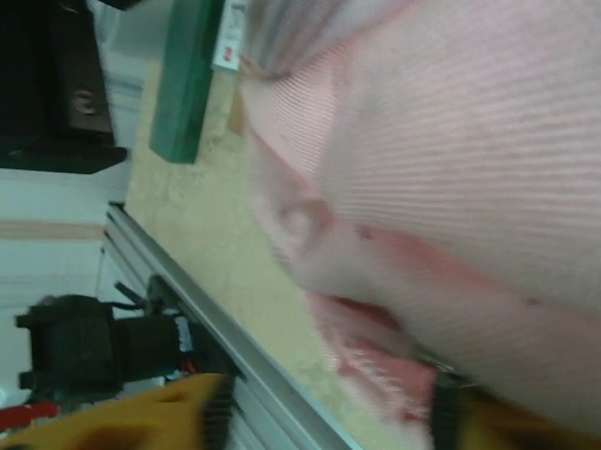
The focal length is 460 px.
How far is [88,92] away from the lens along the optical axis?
0.077 metres

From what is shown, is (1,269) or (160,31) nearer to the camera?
(160,31)

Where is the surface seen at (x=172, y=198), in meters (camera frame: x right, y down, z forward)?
(-0.144, -0.030, 0.536)

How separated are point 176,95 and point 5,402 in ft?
0.997

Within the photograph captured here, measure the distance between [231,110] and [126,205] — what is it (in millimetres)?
306

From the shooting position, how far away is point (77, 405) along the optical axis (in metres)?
0.390

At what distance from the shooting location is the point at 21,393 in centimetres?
36.8

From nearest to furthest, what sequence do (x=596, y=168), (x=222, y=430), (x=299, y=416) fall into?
(x=596, y=168) → (x=222, y=430) → (x=299, y=416)

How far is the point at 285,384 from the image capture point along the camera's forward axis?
0.358 m

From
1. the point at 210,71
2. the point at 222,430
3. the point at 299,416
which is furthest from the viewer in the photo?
the point at 210,71

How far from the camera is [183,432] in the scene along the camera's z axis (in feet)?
0.228

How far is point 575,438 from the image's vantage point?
0.211 ft

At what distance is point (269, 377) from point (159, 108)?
308 mm

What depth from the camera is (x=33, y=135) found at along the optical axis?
0.235ft

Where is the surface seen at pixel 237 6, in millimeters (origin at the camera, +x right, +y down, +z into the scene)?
(-55, -193, 414)

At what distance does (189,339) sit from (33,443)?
1.358 feet

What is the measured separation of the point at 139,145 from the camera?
0.633 meters

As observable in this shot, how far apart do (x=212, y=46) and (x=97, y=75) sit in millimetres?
404

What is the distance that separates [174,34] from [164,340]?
12.03 inches

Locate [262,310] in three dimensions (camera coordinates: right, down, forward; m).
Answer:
(-0.031, 0.071, 0.386)

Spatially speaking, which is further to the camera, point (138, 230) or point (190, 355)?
point (138, 230)

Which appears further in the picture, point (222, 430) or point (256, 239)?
point (256, 239)

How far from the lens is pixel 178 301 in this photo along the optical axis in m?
0.503
